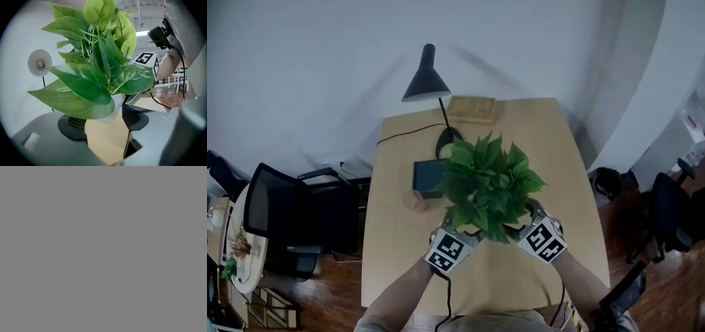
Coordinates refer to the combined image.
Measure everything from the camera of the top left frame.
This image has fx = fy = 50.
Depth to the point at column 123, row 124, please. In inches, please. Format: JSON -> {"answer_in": 8.7}
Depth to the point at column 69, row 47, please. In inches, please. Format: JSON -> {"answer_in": 21.2}
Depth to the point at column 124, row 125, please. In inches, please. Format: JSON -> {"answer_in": 8.4}
